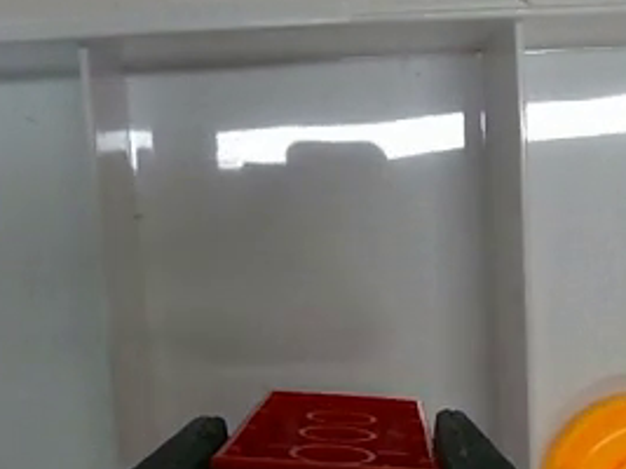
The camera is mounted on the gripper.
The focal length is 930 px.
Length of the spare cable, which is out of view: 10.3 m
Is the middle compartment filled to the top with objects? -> No, it isn't.
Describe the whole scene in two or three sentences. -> The camera looks down into a pale, glossy tray or drawer split into compartments by upright dividers, with bright light reflecting off its surface. A red block with ring shapes on it sits between two dark gripper fingers at the bottom edge. Part of a round orange object shows in the lower right corner.
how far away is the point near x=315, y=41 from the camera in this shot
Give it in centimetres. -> 18.5 cm
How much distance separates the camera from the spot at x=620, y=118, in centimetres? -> 20.5 cm
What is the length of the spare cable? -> 10.3 m
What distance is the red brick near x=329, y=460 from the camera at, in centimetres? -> 12.6 cm
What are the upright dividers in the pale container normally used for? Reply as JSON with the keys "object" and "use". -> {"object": "dividers", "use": "splitting a container into sections so items stay separate"}
